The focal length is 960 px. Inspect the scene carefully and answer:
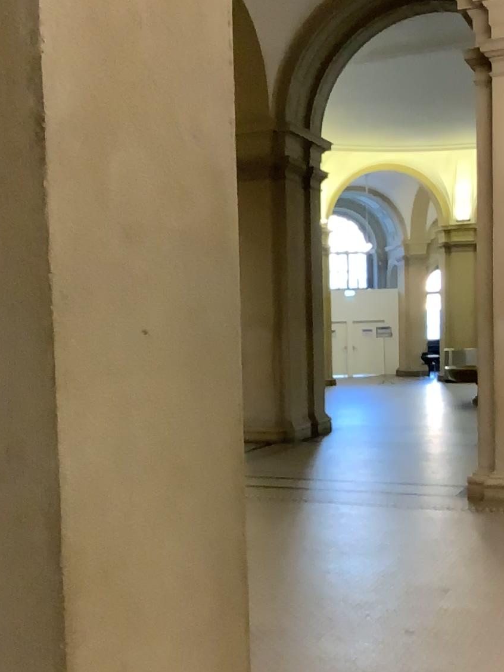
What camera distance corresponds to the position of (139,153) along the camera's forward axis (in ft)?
5.21

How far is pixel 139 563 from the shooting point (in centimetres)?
156

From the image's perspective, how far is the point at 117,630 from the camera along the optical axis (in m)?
1.49

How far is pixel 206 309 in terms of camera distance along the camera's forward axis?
69.7 inches

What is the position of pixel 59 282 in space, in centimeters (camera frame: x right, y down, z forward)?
(-27, -8, 136)

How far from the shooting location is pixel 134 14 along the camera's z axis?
1594mm

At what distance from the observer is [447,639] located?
189 inches

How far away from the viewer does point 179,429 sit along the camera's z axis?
5.55ft

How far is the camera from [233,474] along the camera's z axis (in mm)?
1865

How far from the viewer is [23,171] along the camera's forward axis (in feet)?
4.45
